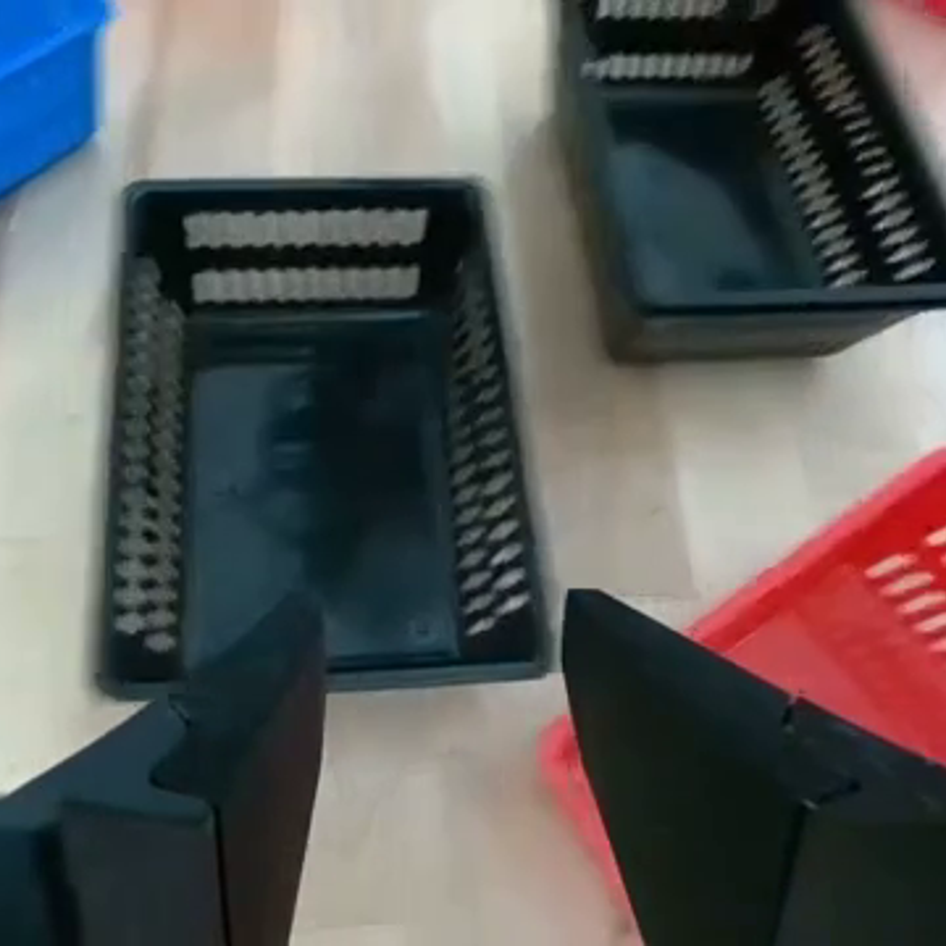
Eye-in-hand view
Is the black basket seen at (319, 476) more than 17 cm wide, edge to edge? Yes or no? No
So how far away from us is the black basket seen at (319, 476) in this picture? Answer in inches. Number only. 10.8
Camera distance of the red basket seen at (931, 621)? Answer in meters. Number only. 0.254
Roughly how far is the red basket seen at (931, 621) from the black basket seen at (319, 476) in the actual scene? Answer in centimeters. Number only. 19.1
